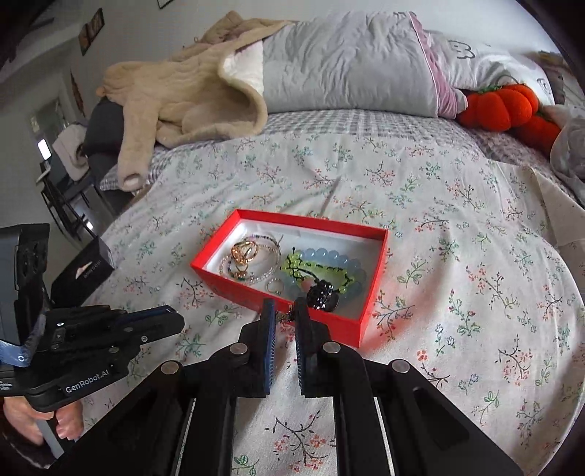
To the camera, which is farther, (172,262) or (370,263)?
(172,262)

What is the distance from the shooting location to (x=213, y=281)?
0.731ft

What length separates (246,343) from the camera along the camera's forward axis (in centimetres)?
8.0

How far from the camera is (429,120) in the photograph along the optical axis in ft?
1.595

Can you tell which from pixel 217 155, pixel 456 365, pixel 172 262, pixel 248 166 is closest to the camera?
pixel 456 365

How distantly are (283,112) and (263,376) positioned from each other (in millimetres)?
833

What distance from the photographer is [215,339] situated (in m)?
0.216

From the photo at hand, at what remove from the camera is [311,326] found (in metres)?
0.089

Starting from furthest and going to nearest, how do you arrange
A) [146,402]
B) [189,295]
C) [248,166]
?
[248,166]
[189,295]
[146,402]

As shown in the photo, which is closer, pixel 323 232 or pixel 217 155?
pixel 323 232

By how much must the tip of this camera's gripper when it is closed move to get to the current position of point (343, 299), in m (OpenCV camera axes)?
(0.043, 0.004, 0.040)

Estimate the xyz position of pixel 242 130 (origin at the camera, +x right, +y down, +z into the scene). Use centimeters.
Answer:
(-10.9, -29.1, 49.8)

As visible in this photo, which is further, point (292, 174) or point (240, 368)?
point (292, 174)

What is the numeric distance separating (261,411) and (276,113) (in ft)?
2.768

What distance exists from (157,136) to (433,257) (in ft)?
3.698

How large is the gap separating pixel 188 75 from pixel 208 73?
0.364 feet

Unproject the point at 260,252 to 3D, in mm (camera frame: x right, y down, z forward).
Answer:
(-28, 5, 242)

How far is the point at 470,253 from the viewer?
0.202 meters

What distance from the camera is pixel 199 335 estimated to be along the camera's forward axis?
0.726 feet

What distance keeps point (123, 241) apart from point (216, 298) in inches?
12.33

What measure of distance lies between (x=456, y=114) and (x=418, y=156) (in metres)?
0.406

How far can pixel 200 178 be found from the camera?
21.34 inches

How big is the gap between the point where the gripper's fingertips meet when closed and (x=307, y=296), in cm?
3.6

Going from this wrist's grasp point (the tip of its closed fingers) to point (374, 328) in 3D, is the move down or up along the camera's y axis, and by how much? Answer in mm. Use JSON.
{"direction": "down", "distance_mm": 38}

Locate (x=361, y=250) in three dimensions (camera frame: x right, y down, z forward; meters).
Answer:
(0.067, 0.003, 0.195)

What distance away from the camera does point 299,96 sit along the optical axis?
2.012ft

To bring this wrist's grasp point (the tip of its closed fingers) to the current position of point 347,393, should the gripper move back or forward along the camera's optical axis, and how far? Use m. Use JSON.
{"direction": "back", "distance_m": 0.077}
